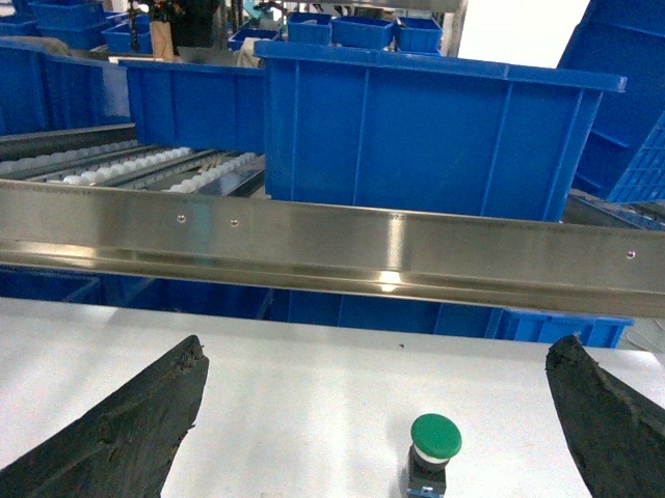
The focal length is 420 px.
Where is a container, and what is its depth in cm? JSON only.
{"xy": [181, 103], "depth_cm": 87.9}
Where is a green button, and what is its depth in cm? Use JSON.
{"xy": [434, 435], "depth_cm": 30.9}
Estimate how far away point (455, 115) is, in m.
0.403
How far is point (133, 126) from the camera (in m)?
1.053
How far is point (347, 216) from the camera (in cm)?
42.1
